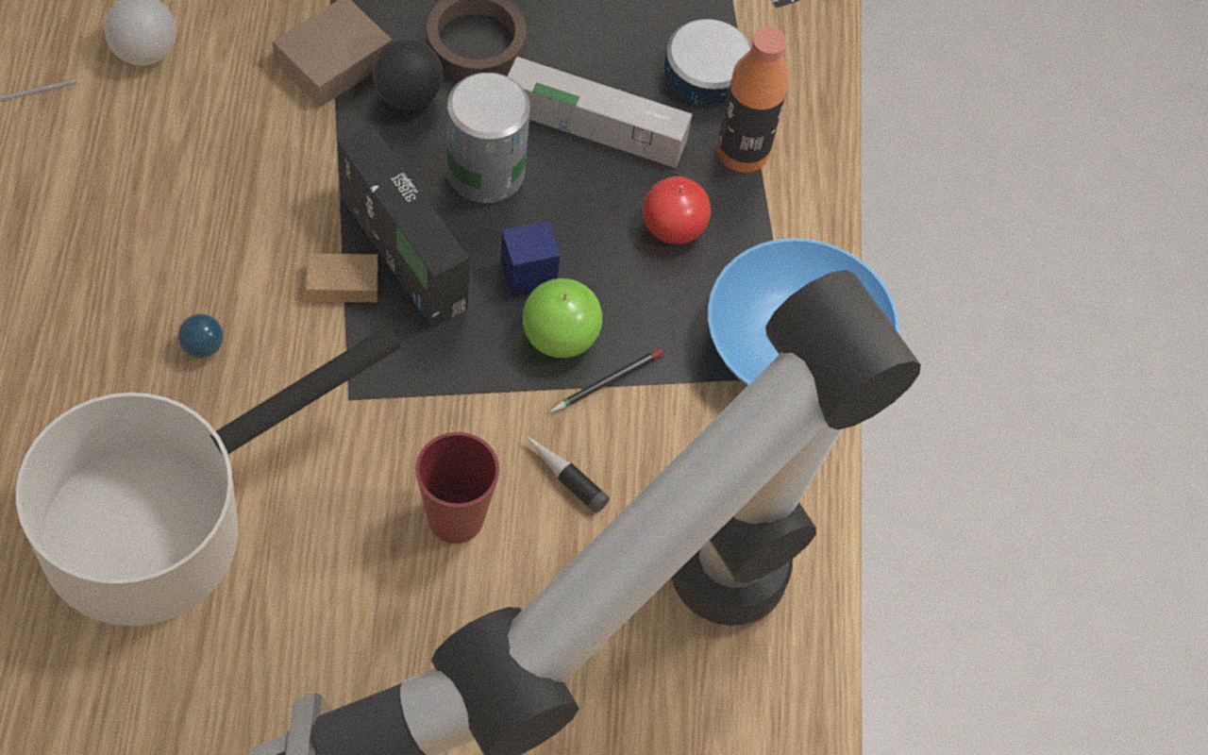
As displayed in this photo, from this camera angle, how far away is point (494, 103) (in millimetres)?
1785

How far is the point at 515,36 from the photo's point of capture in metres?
1.93

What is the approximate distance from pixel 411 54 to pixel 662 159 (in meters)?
0.26

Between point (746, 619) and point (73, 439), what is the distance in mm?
581

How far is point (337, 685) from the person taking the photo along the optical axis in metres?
1.62

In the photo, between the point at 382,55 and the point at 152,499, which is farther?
the point at 382,55

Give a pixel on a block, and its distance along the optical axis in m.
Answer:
(528,257), 1.775 m

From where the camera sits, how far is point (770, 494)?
1516 mm

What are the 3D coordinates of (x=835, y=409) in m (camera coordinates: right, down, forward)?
(0.160, 0.022, 1.370)

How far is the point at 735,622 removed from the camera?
1.67m

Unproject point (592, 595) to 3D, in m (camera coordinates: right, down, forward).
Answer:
(-0.008, 0.154, 1.405)

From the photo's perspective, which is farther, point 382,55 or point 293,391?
point 382,55

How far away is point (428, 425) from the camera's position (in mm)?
1747

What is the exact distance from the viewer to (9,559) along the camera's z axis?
165.4 cm

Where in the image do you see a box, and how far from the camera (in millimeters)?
(330, 51), 1895 millimeters

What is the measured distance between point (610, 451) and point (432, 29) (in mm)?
474

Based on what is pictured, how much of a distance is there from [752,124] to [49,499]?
713 mm

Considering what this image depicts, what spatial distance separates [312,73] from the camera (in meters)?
1.88

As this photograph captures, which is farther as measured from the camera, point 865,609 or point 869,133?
point 869,133
